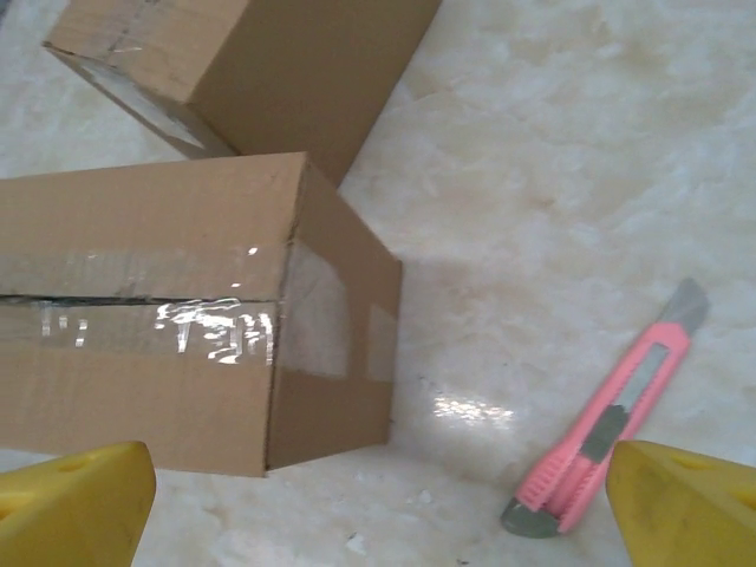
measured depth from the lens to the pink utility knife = 274 millimetres
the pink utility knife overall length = 185 millimetres
